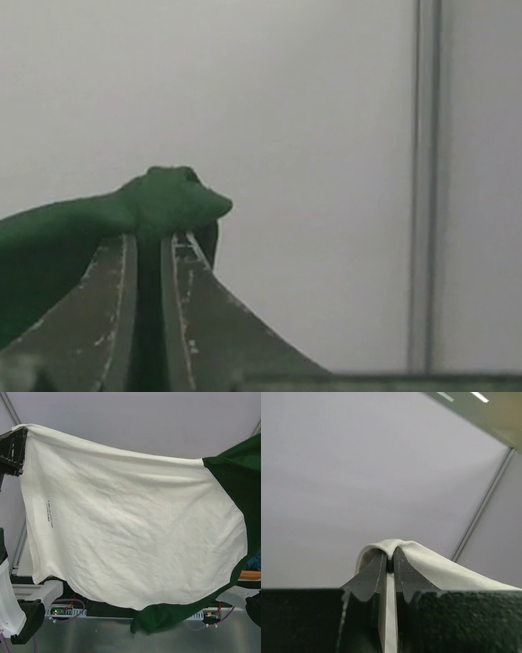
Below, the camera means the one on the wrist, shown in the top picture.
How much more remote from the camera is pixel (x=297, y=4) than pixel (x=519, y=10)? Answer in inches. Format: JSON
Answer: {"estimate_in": 5.2}
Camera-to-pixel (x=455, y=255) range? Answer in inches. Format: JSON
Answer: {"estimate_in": 30.9}
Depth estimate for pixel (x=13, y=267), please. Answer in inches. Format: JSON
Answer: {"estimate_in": 5.5}
